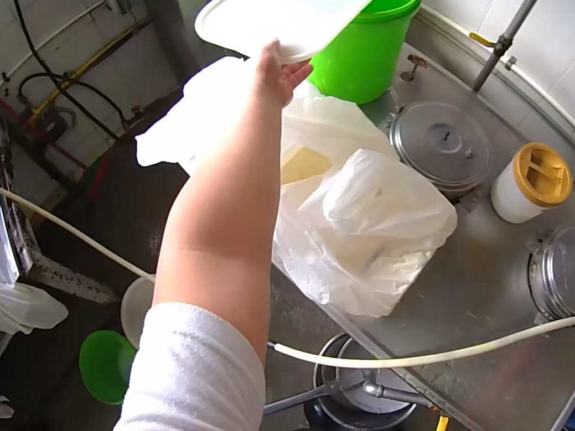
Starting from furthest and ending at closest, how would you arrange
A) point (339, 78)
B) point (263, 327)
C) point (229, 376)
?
point (339, 78), point (263, 327), point (229, 376)

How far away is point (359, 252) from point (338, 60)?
0.403 m

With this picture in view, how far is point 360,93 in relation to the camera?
0.762m

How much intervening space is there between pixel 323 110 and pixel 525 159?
417 mm

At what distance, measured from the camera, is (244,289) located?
26.8cm

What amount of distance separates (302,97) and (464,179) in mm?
386

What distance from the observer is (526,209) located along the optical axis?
0.597m

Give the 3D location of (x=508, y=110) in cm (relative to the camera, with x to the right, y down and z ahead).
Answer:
(70.5, -35.5, 90.5)

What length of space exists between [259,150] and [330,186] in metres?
0.203

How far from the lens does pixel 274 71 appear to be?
44.9 cm

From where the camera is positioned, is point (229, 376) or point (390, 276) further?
point (390, 276)

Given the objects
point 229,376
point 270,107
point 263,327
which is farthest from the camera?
point 270,107

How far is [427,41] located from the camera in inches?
44.54

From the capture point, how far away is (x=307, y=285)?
516 millimetres

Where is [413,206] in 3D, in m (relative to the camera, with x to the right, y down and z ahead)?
(0.217, -0.016, 0.564)

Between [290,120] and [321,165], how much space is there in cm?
14.6

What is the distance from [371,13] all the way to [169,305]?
22.55 inches

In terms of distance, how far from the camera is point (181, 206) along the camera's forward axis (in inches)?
11.69

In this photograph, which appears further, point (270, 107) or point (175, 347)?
point (270, 107)

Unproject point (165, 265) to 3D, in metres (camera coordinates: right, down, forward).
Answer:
(-0.104, 0.041, 0.273)

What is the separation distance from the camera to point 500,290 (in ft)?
2.065

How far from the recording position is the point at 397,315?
641mm

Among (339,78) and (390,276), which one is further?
(339,78)
